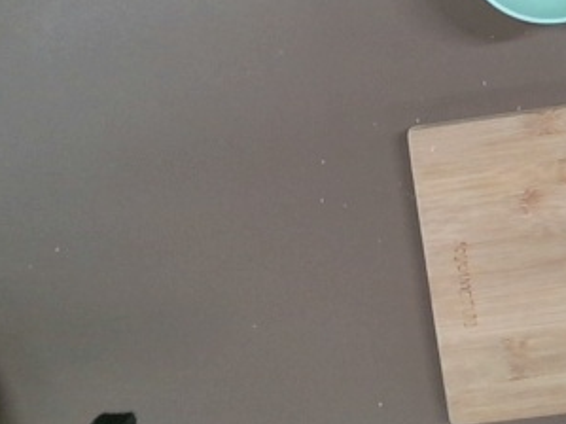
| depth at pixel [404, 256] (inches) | 21.6 |
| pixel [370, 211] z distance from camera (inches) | 21.4 |
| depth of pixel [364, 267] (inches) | 21.9 |
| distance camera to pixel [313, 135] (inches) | 21.1 |
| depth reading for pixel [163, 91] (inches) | 21.6 |
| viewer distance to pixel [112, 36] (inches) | 21.4 |
